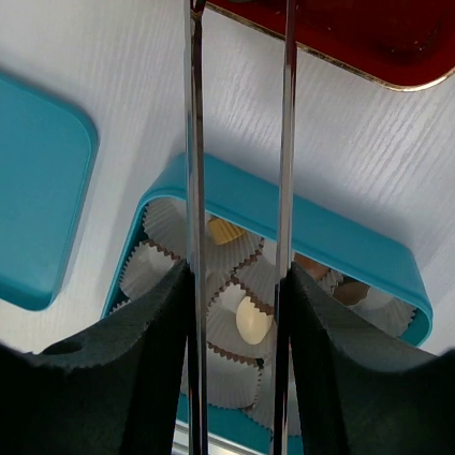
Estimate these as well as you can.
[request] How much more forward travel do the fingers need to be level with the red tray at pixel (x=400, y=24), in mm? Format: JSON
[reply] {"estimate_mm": 133}
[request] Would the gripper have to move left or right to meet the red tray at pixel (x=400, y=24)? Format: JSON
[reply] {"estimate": "right"}
